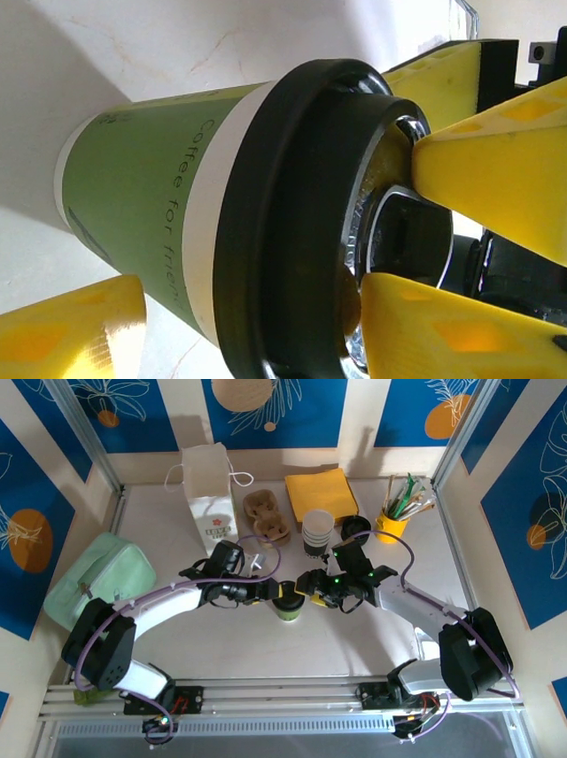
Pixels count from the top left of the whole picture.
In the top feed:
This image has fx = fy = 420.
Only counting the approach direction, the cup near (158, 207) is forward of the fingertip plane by 19 millimetres.
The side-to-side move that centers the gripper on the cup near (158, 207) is 23 millimetres to the left.
